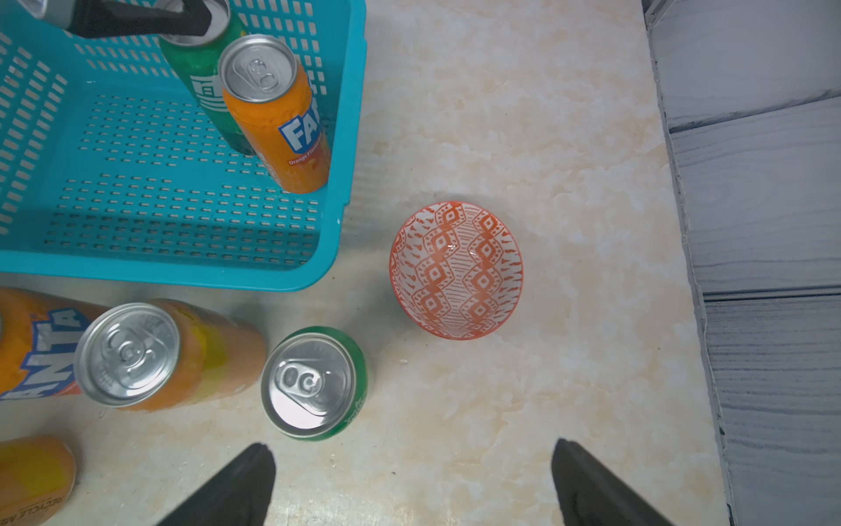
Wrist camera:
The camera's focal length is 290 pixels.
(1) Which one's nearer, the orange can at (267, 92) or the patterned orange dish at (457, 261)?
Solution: The orange can
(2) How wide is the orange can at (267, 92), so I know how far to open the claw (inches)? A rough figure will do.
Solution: 2 inches
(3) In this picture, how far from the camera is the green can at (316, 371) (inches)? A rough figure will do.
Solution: 7 inches
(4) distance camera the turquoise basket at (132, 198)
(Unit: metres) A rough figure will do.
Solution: 0.30 metres
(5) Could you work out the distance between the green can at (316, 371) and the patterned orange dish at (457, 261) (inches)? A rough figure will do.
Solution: 7 inches
